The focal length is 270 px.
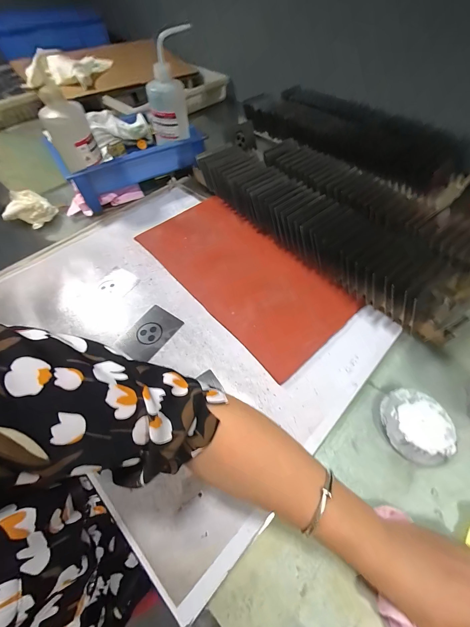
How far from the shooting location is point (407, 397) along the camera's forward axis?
1.114 feet

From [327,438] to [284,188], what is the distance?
0.385 m

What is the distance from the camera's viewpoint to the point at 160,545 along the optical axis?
260 mm

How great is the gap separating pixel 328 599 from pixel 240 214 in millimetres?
559

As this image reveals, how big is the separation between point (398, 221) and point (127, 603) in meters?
0.637

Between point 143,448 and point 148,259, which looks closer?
point 143,448

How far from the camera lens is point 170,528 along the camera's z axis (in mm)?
267

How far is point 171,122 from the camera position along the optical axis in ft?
1.801

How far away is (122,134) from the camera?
2.121 ft

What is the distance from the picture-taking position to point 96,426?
0.172 metres

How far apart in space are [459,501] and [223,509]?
0.832ft

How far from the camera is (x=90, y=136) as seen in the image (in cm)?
49.0

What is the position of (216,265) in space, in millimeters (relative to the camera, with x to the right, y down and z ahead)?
(-32, -85, 471)

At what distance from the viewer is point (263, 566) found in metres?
0.260

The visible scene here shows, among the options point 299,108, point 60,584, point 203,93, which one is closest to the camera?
point 60,584

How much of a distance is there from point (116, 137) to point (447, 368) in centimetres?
80.9

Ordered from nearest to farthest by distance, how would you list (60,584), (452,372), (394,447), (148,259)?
(60,584)
(394,447)
(452,372)
(148,259)

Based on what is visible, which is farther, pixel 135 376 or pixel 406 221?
pixel 406 221

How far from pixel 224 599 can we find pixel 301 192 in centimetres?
52.4

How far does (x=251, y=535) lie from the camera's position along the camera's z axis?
0.866ft

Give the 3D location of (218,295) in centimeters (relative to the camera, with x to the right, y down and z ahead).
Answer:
(-2.7, -3.0, 43.8)

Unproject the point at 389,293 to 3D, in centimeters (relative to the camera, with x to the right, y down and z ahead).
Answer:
(19.7, -2.5, 34.0)

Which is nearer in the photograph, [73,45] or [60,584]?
[60,584]
